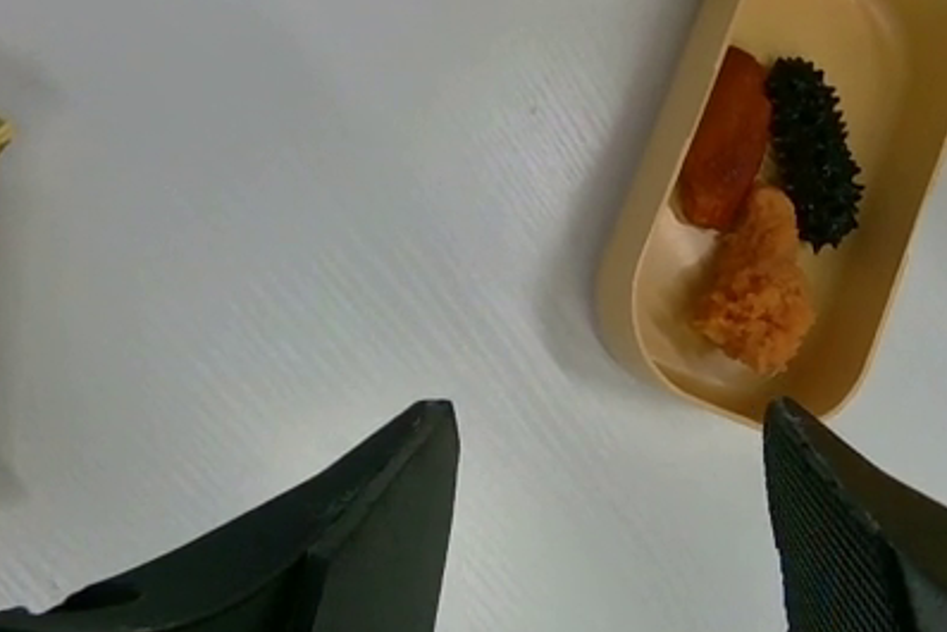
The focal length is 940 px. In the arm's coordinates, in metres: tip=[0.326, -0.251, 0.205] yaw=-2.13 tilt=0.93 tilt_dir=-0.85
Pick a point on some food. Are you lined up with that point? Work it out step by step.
Food: pixel (723, 158)
Going straight down, the gripper lands at: (415, 361)
Error right in the picture: about 0.111 m
Error up in the picture: about 0.074 m
Picture right, in the arm's axes = (cos(yaw), sin(yaw)) = (cos(-2.13), sin(-2.13)) = (-0.531, -0.848)
Picture up, in the arm's axes = (-sin(yaw), cos(yaw)) = (0.848, -0.531)
Move = error right * picture right + error up * picture up = 0.111 * (-0.531, -0.848) + 0.074 * (0.848, -0.531) = (0.004, -0.133) m
Goal = tip + move = (0.326, -0.251) + (0.004, -0.133) = (0.330, -0.384) m
Length of the move = sqrt(0.004^2 + (-0.133)^2) = 0.133 m
Lined up (within 0.02 m)? 0.133 >= 0.02, so no
